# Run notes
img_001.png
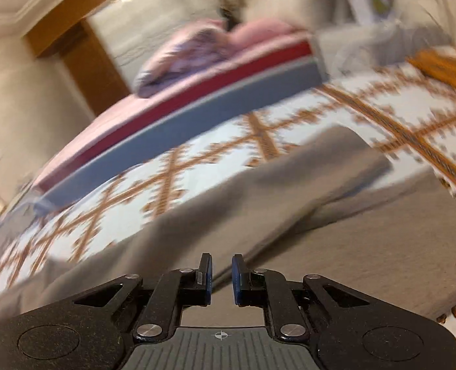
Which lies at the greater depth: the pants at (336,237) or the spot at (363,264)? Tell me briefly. I'd go with the pants at (336,237).
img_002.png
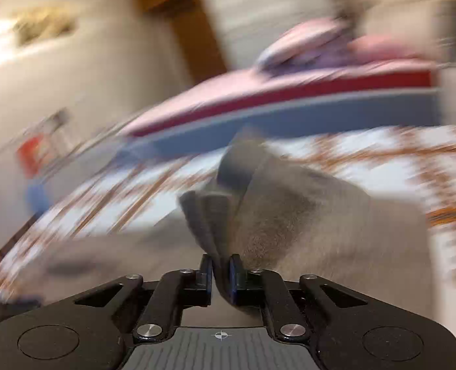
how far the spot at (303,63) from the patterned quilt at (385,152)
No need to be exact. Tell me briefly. Just about 887 millimeters.
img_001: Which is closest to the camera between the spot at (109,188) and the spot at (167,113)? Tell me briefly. The spot at (109,188) is in front.
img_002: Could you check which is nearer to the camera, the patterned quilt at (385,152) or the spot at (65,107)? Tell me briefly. That's the patterned quilt at (385,152).
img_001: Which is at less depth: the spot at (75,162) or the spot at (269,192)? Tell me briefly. Pretty sure it's the spot at (269,192).
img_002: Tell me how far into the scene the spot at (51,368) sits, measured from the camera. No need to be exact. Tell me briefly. That's 31 millimeters.
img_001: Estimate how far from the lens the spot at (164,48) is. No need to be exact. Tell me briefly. Looks like 1160 millimeters.
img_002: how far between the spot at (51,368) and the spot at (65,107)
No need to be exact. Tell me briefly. 2876 millimeters
